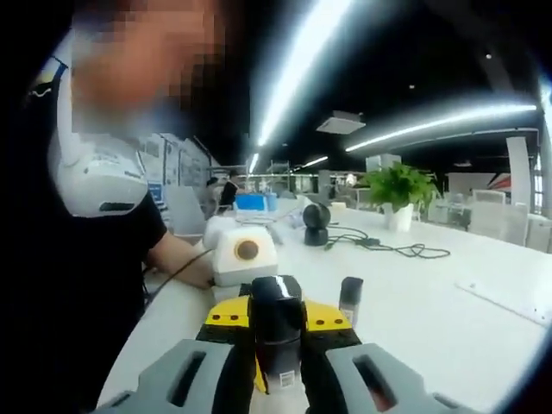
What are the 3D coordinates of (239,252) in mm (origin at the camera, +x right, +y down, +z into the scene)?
(-49, 44, 194)

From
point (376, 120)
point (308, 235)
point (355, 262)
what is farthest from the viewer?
point (376, 120)

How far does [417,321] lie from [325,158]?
564.3 centimetres

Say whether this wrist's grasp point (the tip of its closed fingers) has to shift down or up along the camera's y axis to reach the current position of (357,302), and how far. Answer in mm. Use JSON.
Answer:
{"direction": "down", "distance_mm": 46}

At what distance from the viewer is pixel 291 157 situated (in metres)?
5.611

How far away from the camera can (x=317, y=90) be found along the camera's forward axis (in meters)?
2.637

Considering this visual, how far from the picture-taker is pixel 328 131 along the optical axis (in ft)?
13.413

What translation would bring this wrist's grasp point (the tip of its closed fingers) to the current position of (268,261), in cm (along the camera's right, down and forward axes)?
(-3.0, 0.3, 8.2)

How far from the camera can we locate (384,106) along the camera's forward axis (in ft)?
8.916

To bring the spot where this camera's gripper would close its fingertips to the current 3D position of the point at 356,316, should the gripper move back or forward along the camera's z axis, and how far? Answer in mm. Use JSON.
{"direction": "forward", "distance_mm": 52}

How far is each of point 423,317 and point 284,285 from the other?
0.247 metres

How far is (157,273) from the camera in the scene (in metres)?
0.340

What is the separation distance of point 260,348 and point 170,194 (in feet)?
4.690

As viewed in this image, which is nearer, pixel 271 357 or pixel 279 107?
pixel 271 357

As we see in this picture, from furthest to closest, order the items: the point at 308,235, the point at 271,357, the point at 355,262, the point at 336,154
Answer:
the point at 336,154 > the point at 308,235 > the point at 355,262 > the point at 271,357

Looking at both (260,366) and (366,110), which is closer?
(260,366)

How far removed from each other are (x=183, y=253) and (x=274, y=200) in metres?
1.190

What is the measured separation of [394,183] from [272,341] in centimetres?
76.7

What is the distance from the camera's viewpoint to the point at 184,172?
332.0 centimetres

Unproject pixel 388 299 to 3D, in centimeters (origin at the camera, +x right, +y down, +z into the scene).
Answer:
(18.0, 15.1, 25.2)

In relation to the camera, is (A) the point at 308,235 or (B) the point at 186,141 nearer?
(A) the point at 308,235

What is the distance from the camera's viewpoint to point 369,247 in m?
0.525

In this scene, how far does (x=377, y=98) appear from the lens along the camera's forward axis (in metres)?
2.530

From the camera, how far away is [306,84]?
248.3cm

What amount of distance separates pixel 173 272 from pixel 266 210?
3.710 feet

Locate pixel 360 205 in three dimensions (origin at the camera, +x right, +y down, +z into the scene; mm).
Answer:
(1480, -128, 3321)

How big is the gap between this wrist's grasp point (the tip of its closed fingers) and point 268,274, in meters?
0.093
